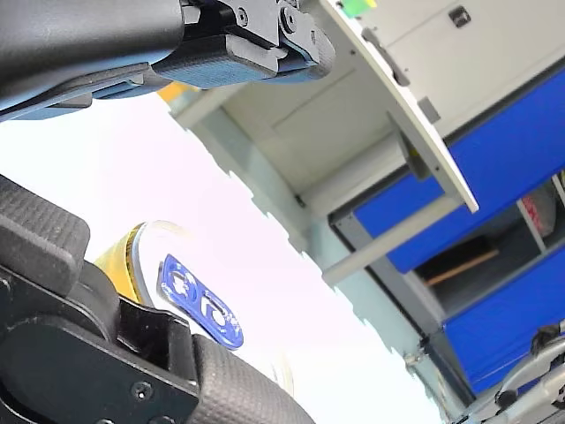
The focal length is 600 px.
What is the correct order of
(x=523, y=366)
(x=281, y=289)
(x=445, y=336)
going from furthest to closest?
(x=445, y=336) → (x=523, y=366) → (x=281, y=289)

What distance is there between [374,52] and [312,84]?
747 millimetres

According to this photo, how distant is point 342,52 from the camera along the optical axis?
2287 millimetres

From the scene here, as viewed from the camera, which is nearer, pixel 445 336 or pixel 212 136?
pixel 212 136

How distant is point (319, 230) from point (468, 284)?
1.16 meters

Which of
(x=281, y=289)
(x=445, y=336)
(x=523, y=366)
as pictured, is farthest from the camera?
(x=445, y=336)

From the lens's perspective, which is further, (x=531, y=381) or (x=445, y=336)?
(x=445, y=336)

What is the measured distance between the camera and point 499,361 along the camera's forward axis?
2984mm

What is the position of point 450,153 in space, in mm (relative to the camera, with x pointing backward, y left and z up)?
(-2489, -925, 390)

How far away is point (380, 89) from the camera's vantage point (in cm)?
163.5

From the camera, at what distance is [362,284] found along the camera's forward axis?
2755 millimetres

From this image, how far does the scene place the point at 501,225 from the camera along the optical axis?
3.22 metres

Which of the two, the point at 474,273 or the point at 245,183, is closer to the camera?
the point at 245,183

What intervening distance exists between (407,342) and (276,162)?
3.641ft

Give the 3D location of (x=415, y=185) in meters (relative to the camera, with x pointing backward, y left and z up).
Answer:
(-2.590, -0.778, 0.248)

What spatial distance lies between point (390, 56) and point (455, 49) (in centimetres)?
74.8

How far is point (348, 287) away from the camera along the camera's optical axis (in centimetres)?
257.0

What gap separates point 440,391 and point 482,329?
0.49m

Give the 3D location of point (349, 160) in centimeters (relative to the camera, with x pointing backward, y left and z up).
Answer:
(-254.6, -46.3, 34.9)

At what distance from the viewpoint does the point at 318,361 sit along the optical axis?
0.53 meters

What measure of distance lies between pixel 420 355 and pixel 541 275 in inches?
35.79

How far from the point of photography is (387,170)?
8.418 feet

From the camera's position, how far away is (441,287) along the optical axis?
10.915 ft
